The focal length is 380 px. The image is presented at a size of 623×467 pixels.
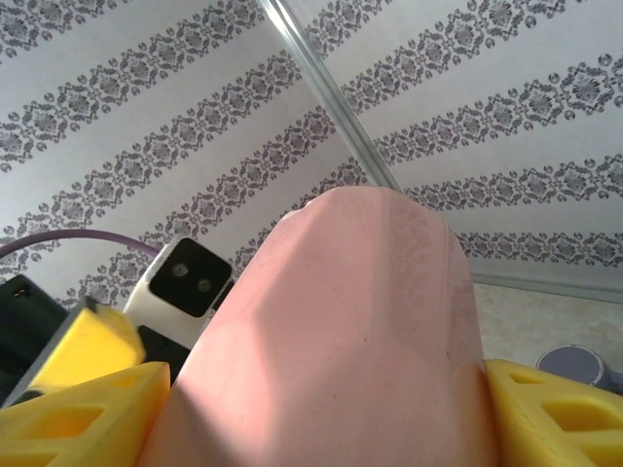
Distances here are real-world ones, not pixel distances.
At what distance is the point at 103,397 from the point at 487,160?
706 millimetres

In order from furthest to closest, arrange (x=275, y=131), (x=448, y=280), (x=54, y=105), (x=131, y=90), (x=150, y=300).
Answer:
(x=275, y=131)
(x=131, y=90)
(x=54, y=105)
(x=150, y=300)
(x=448, y=280)

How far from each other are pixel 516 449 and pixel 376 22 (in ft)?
2.324

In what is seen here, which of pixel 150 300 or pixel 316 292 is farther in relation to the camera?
pixel 150 300

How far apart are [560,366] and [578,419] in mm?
502

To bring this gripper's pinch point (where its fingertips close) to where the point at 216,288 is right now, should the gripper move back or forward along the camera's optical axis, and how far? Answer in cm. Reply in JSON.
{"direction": "forward", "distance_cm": 15.2}

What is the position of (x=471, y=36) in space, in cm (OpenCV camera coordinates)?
(23.0, -28.9, 54.4)

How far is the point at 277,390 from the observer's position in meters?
0.068

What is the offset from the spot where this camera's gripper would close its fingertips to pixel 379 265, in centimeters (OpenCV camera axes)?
(1.6, -2.8, 0.3)

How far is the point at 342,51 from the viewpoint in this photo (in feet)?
2.446

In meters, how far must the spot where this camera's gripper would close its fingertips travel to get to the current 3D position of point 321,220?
0.042

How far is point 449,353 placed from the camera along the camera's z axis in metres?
0.082

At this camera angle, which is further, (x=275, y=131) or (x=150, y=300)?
(x=275, y=131)

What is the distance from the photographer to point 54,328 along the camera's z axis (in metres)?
0.255

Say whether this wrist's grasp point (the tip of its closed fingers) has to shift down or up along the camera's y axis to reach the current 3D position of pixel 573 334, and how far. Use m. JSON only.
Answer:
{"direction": "down", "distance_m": 0.118}

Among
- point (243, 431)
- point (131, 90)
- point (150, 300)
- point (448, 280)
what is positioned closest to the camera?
point (243, 431)

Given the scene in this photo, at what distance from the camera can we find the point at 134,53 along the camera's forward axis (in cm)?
67.6

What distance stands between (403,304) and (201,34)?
78.8 cm

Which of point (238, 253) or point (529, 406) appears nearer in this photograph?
point (529, 406)

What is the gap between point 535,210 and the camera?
66.0cm

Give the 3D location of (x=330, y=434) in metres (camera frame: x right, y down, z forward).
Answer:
(0.003, 0.033, 0.064)

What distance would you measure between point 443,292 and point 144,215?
26.93 inches

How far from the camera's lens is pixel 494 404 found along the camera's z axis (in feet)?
0.272

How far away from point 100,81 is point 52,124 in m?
0.109

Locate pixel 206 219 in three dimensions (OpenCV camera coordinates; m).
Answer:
(-0.203, -0.035, 0.740)

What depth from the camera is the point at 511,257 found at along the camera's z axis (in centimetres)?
77.9

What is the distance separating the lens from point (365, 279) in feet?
0.298
